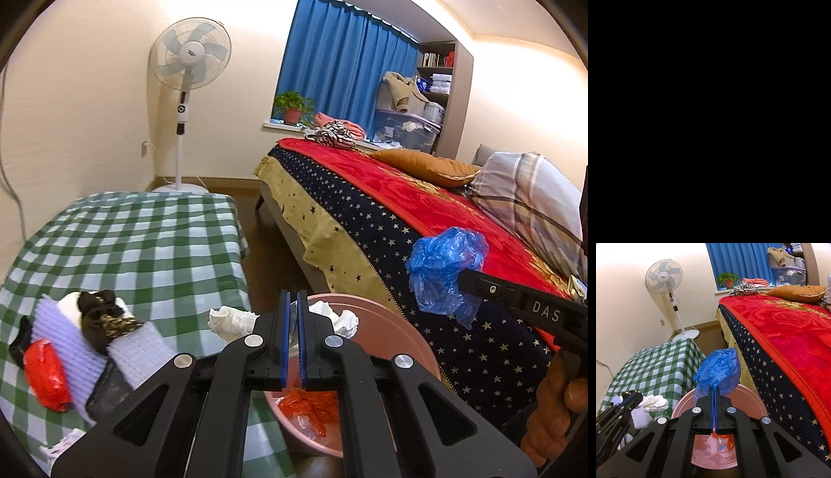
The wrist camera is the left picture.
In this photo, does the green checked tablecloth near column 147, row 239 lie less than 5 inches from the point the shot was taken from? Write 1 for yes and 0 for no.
0
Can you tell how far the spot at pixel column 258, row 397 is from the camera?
6.8 inches
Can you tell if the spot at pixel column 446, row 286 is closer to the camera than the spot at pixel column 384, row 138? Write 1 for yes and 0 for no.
1
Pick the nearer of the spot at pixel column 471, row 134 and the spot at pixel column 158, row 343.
the spot at pixel column 158, row 343
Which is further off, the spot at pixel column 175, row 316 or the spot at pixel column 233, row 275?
the spot at pixel column 233, row 275
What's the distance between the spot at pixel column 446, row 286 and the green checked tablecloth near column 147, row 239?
16.7 inches
